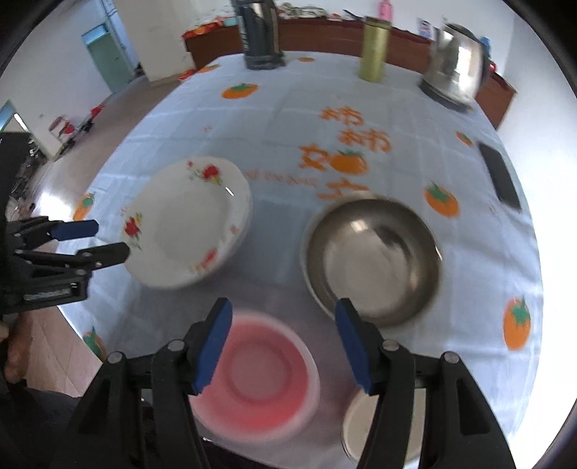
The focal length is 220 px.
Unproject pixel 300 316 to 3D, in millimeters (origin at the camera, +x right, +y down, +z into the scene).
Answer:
(19, 70, 215)

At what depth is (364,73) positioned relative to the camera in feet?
1.314

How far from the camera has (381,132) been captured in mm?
314

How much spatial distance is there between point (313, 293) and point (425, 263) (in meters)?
0.109

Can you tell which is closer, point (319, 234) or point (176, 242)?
point (319, 234)

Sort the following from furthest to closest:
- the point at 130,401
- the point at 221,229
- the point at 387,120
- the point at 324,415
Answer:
the point at 387,120
the point at 221,229
the point at 324,415
the point at 130,401

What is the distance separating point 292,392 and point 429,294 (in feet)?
0.493

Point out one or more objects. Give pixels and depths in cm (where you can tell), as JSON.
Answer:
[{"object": "small white dish", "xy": [361, 422], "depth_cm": 15.8}, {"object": "black phone", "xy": [500, 177]}, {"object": "yellow-green bottle", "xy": [373, 51]}, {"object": "pink bowl", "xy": [260, 375], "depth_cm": 19.3}, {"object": "dark flask", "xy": [260, 36]}, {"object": "steel kettle", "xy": [456, 61]}]

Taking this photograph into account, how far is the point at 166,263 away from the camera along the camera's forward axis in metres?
0.246

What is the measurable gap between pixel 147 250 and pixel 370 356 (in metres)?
0.267

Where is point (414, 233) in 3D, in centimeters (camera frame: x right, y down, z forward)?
(12.5, -1.2, 18.2)

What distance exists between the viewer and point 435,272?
6.29 inches

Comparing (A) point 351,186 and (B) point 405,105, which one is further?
(B) point 405,105

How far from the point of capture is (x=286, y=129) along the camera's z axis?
13.19 inches

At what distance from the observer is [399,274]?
7.35 inches

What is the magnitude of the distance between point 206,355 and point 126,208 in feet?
1.163

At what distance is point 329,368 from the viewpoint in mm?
190

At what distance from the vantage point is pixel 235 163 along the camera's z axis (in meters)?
0.312
